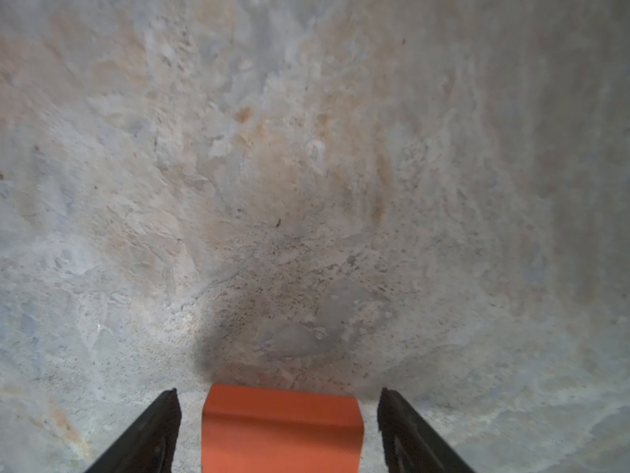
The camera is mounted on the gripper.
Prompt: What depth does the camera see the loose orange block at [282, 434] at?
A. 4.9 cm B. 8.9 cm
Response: B.

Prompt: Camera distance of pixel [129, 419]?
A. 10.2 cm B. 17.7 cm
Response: A.

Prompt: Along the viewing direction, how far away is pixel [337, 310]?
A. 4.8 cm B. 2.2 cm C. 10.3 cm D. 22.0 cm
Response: C.

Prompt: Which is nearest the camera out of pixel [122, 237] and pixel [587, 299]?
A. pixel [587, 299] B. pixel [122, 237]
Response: B.

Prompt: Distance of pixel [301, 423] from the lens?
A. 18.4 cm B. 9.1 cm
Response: B.

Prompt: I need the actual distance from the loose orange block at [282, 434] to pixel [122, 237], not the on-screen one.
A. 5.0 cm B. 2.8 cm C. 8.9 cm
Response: C.

